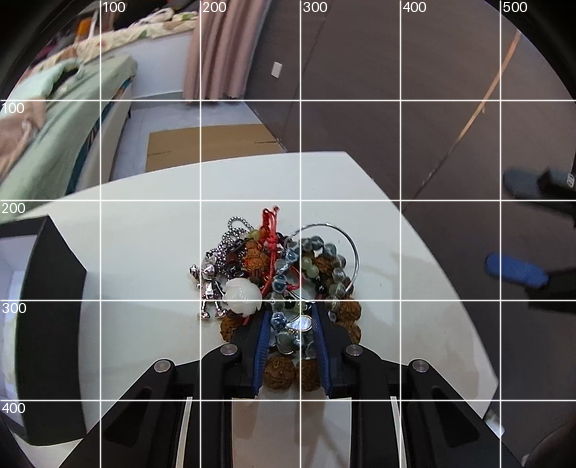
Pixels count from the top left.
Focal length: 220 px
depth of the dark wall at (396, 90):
46 cm
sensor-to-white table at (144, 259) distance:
13 cm
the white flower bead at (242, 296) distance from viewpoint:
10 cm
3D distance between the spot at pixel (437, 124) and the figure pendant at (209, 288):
61 cm
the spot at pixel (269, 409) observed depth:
10 cm
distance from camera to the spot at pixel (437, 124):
40 cm
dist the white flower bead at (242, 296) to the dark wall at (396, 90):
68 cm
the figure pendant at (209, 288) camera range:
13 cm
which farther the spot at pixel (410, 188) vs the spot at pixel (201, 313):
The spot at pixel (410, 188)
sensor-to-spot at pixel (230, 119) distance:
112 cm
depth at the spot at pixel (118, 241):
13 cm
